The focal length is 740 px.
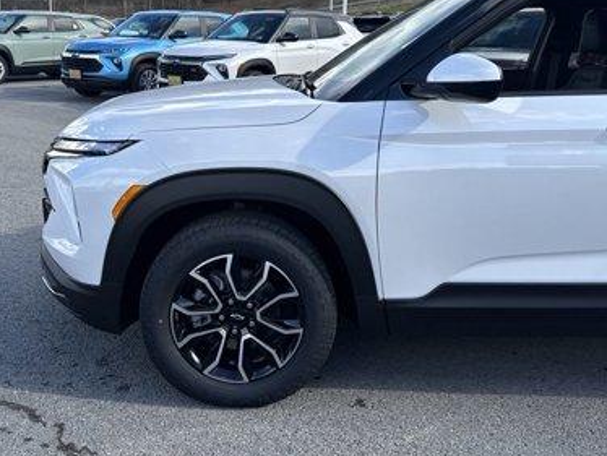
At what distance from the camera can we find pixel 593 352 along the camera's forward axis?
3804 mm

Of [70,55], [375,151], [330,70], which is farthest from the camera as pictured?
[70,55]

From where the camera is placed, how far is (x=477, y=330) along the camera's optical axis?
3077 millimetres

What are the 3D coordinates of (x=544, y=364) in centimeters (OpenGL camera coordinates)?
(115, -65, -368)

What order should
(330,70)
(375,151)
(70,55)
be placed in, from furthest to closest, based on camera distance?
(70,55) > (330,70) > (375,151)

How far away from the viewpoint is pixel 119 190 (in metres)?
2.95

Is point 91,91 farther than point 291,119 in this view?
Yes

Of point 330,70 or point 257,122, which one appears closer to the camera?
point 257,122

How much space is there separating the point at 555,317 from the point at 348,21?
392 inches

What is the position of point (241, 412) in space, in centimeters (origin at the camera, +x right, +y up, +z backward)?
(-26, -77, -318)

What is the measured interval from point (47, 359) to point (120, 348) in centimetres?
35

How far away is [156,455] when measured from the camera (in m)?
2.87

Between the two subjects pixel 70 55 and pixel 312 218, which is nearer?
pixel 312 218

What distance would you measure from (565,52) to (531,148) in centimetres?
89

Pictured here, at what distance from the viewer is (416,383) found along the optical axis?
346 centimetres

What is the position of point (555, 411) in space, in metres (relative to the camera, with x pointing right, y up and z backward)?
(1.06, -0.77, -3.26)

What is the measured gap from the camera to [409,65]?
2.93 m

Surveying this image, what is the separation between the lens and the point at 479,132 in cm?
286

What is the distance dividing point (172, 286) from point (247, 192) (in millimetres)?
505

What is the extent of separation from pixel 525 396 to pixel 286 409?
41.5 inches

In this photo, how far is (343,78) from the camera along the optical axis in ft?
10.6

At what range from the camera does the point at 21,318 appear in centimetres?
399

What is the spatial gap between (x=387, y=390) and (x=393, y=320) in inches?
18.4
